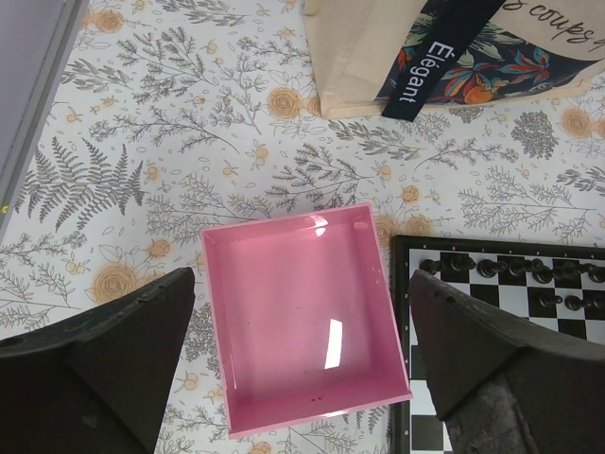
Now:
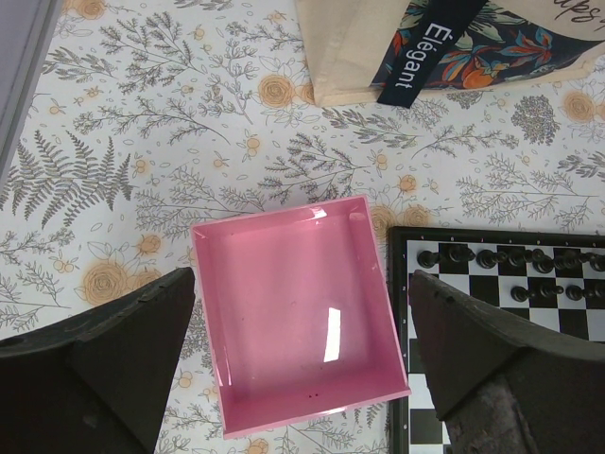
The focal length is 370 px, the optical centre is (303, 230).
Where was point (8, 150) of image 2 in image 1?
[26, 156]
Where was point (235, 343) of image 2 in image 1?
[241, 347]
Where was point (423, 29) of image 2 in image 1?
[426, 47]
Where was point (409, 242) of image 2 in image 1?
[412, 251]
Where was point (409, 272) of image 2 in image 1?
[411, 278]
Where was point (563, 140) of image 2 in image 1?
[562, 155]
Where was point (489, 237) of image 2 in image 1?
[489, 248]
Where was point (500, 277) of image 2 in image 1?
[500, 286]
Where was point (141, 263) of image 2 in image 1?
[150, 266]
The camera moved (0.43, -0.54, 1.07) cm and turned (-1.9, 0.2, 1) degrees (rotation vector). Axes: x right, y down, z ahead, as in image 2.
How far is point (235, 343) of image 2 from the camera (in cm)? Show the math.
Match in image 1: (241, 347)
Lens distortion: small
Without the rotation = (241, 347) rotated by (1.9, -0.2, -1) degrees = (242, 335)
Parallax in y = 335 − 343 = -8 px, too small to triangulate
Depth ≈ 35.1 cm
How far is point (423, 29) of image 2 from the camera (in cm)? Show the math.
Match in image 1: (426, 47)
Lens distortion: small
Without the rotation = (426, 47) rotated by (1.9, -0.2, -1) degrees = (423, 30)
Parallax in y = 30 − 29 = 1 px, too small to triangulate
Depth ≈ 30.0 cm
